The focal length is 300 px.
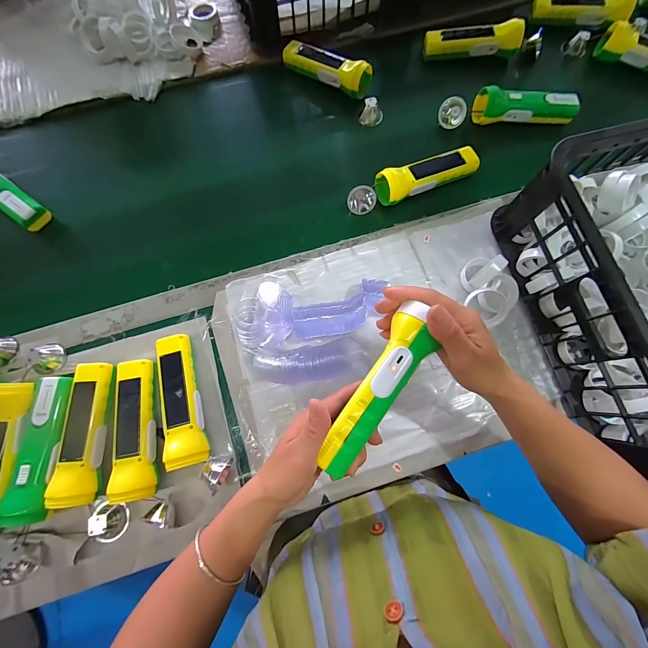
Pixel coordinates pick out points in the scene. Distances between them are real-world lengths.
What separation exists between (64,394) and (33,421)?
0.040 meters

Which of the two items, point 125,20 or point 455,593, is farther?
point 125,20

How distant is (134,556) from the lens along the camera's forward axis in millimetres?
363

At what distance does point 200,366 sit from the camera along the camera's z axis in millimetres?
418

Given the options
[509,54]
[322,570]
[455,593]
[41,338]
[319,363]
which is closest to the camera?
[455,593]

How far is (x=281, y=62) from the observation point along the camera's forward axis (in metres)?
0.567

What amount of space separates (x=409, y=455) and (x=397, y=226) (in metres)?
0.338

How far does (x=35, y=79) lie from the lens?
1.872 ft

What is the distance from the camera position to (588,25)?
0.579 metres

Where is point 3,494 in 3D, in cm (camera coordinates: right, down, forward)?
(-36.7, 19.6, 34.6)

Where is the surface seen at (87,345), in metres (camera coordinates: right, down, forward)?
(-0.338, 0.031, 0.432)

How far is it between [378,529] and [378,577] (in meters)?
0.038

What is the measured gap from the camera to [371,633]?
0.193m

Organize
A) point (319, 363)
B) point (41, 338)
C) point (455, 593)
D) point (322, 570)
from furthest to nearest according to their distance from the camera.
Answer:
point (41, 338)
point (319, 363)
point (322, 570)
point (455, 593)

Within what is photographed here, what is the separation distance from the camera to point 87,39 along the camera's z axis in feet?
1.857

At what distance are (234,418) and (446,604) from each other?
293mm

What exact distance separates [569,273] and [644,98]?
50.0 centimetres

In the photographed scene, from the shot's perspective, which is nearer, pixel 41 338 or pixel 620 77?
pixel 41 338

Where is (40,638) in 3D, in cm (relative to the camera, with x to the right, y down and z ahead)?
(-88.6, 98.2, 94.3)

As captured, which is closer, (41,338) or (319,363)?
(319,363)

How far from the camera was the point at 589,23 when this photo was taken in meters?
0.575

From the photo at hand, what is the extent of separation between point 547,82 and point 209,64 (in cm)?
67.4

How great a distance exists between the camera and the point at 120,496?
1.111 feet
